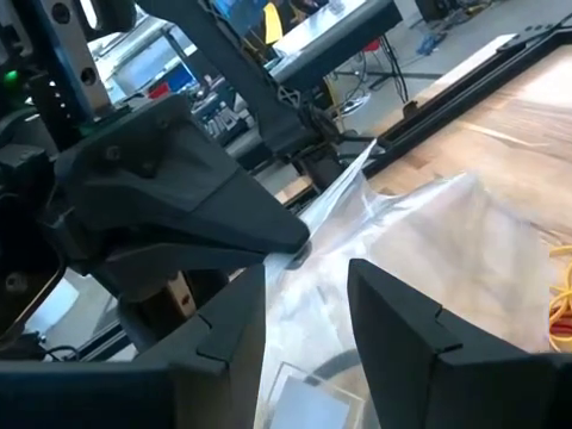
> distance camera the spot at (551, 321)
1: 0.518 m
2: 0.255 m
2
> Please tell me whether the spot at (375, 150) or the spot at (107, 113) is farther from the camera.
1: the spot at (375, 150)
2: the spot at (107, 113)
1
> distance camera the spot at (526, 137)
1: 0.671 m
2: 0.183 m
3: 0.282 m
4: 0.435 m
4
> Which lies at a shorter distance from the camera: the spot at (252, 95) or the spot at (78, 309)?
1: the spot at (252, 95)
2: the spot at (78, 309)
1
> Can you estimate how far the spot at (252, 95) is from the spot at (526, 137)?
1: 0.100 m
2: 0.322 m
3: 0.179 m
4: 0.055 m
2
